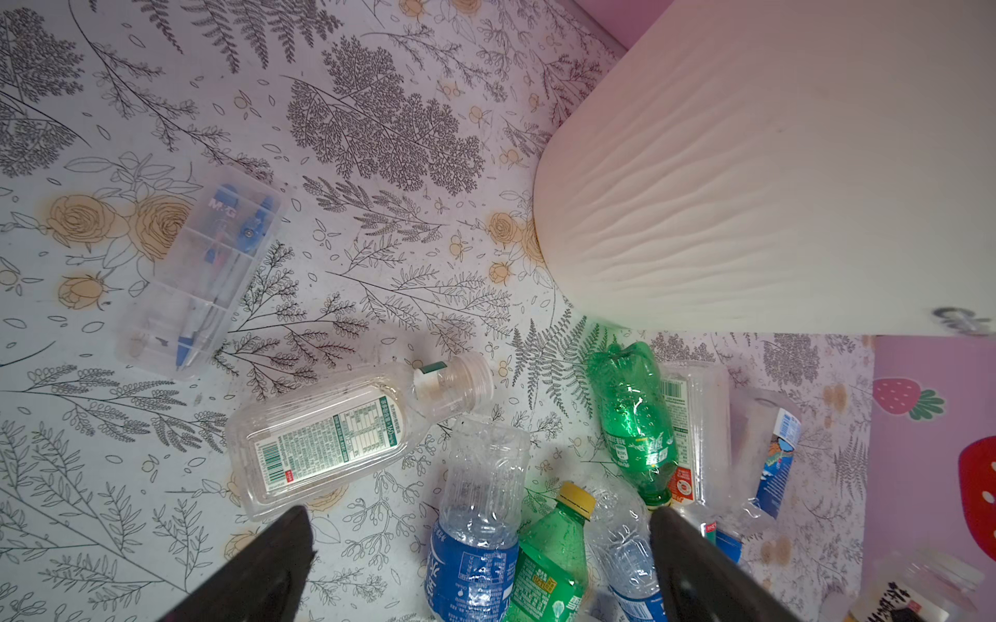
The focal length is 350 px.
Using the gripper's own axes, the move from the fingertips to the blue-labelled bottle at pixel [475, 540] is 0.4 cm left, 14.0 cm down and 9.0 cm forward.
